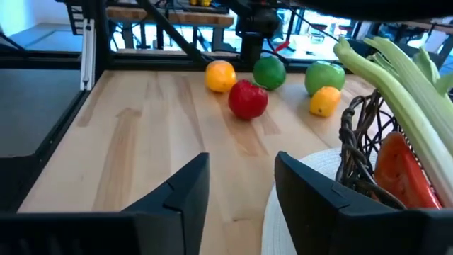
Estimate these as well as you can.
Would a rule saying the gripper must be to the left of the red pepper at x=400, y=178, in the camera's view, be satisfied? Yes.
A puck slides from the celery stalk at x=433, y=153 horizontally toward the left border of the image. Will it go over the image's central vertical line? Yes.
